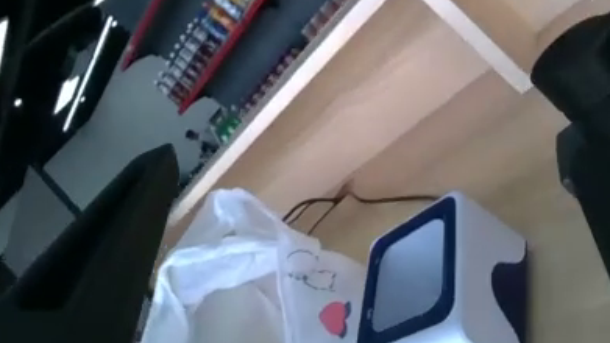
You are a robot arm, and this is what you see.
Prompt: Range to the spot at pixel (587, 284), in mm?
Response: The depth is 269 millimetres.

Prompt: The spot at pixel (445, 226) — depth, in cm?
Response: 30.8 centimetres or so.

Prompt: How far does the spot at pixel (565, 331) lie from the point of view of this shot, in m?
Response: Close to 0.261 metres.

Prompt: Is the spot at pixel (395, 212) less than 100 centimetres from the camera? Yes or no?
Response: yes

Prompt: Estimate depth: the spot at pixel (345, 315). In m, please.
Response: About 0.401 metres.

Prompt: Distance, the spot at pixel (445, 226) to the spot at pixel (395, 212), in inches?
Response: Somewhere around 9.6 inches.

